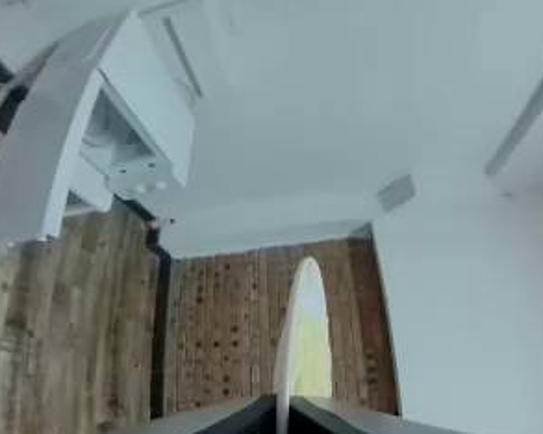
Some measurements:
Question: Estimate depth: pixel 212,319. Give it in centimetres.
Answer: Somewhere near 155.5cm.

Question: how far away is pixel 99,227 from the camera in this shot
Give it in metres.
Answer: Estimated at 1.296m.

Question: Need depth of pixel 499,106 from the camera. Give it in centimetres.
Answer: I'd estimate 100.4cm.

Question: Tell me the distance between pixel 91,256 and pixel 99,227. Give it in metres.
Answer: 0.165m

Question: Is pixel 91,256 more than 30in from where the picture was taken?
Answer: Yes.

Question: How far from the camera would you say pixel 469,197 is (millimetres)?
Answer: It's roughly 1434mm from the lens.

